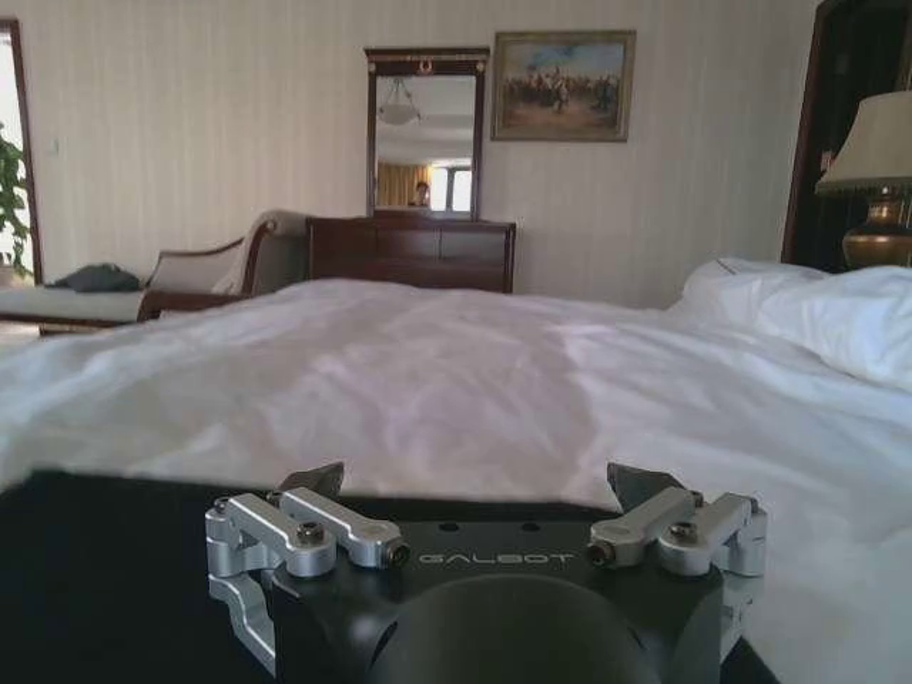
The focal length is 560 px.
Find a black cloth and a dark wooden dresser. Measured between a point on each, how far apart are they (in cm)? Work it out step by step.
Black cloth: at (100, 277), depth ≈ 328.0 cm
Dark wooden dresser: at (422, 252), depth ≈ 306.6 cm
Offset in the image plane ≈ 192.4 cm
Depth offset = 328.0 − 306.6 = 21.4 cm
Distance = √(offset in the image plane² + depth offset²) = √(192.4² + 21.4²) = 193.6 cm
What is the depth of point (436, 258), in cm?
306.1
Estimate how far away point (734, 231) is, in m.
3.277
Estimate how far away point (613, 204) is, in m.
3.345
